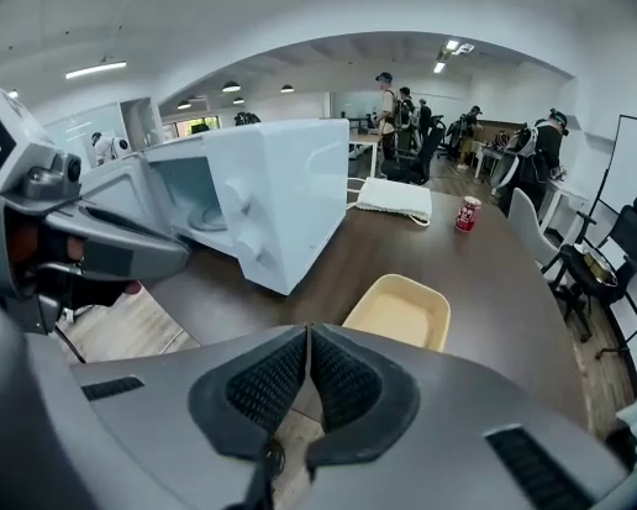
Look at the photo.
Prompt: Guess how far the container near (x=399, y=309) is from the lens.
Response: Depth: 284mm.

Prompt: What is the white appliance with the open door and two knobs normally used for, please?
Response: It is normally used for heating food.

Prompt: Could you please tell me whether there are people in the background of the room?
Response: Yes, there are several people.

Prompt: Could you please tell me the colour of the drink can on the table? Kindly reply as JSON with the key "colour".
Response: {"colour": "red"}

Prompt: Distance of the container near (x=399, y=309) relative to pixel (x=212, y=248)?
Response: 419mm

Prompt: Does the microwave near (x=278, y=198) sit beyond the 430mm mark from the camera?
Response: no

Prompt: Am I right that pixel (x=191, y=163) is closer to the camera than pixel (x=470, y=192), or not?
Response: yes

